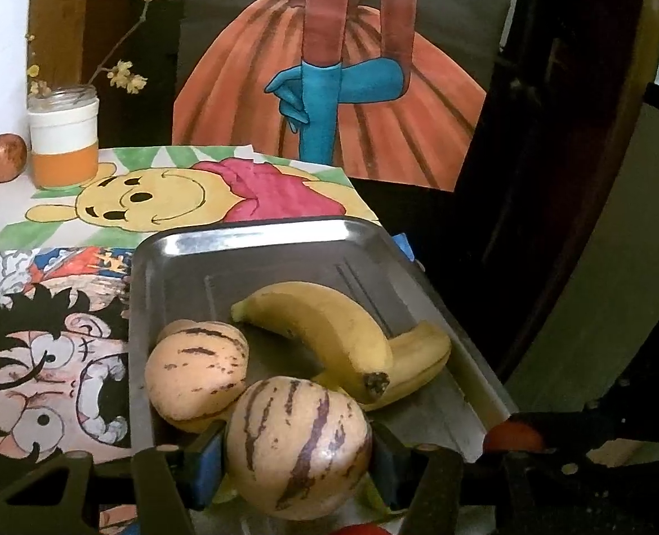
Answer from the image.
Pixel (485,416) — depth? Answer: 22.1 centimetres.
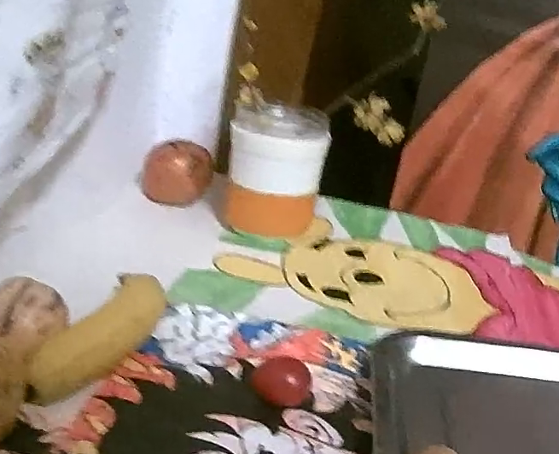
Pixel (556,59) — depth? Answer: 73.6 centimetres.
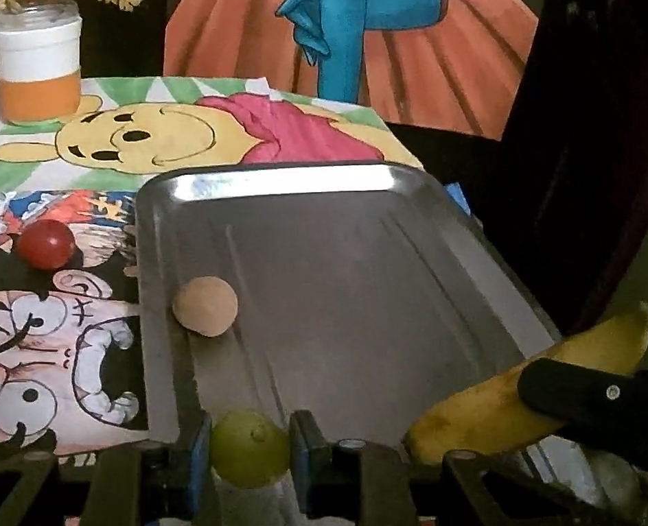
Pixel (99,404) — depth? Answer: 18.7 centimetres.
